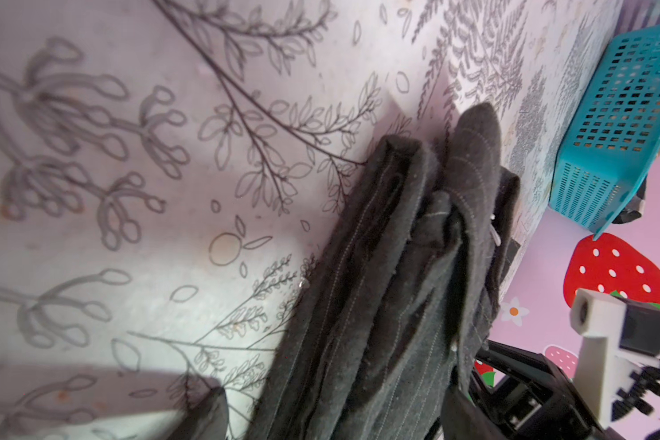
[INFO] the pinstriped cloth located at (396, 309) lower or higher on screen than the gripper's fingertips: higher
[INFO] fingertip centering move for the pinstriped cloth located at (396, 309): right 0.8 inches / up 0.9 inches
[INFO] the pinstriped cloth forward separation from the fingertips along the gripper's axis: 0.6 inches
